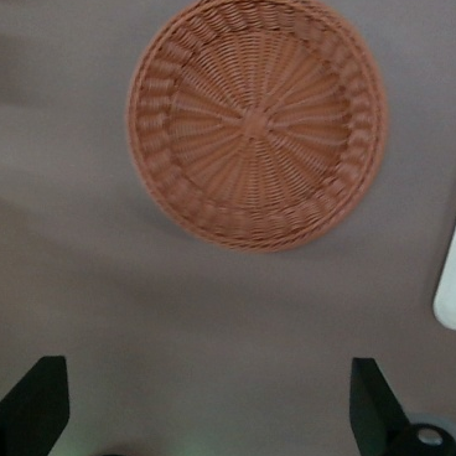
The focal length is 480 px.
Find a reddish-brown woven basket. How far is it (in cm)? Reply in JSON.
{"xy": [258, 112], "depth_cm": 57.9}
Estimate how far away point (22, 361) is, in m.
0.690
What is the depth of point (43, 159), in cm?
62.7
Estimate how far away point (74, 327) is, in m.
0.670
